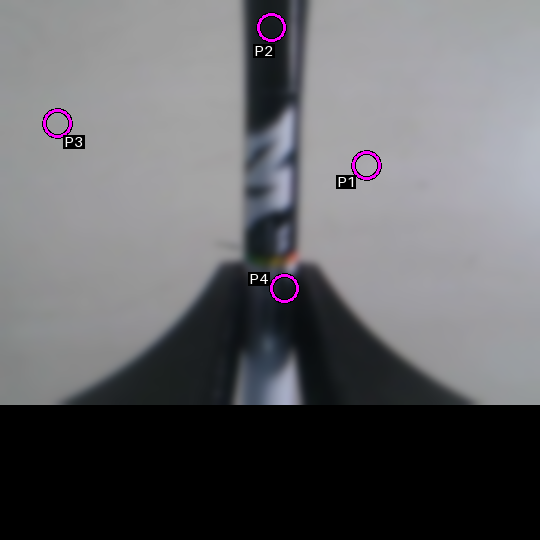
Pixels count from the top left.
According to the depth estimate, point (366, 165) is 235 millimetres from the camera.
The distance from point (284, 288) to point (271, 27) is 58 millimetres.
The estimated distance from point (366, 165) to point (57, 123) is 165 millimetres.
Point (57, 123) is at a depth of 213 millimetres.
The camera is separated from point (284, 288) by 99 millimetres.
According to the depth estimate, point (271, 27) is 83 millimetres from the camera.
